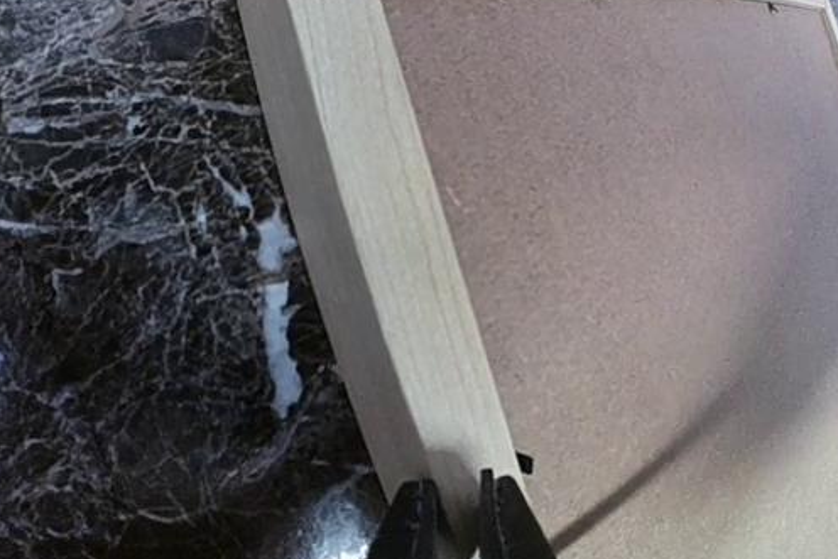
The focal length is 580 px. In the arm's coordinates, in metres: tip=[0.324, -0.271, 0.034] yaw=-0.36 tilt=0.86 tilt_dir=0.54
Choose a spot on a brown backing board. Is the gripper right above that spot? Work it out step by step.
Brown backing board: pixel (646, 154)
Spot straight below the gripper: (458, 501)
Offset right in the picture: about 0.067 m
Offset up in the picture: about 0.074 m
Picture right, in the arm's axes = (cos(yaw), sin(yaw)) = (cos(-0.36), sin(-0.36)) = (0.936, -0.352)
Picture up, in the arm's axes = (-sin(yaw), cos(yaw)) = (0.352, 0.936)
Move = offset right * picture right + offset up * picture up = 0.067 * (0.936, -0.352) + 0.074 * (0.352, 0.936) = (0.089, 0.046) m
Goal = tip + move = (0.324, -0.271) + (0.089, 0.046) = (0.413, -0.225) m
Length of the move = sqrt(0.089^2 + 0.046^2) = 0.100 m
Lined up (within 0.02 m)? 0.100 >= 0.02, so no
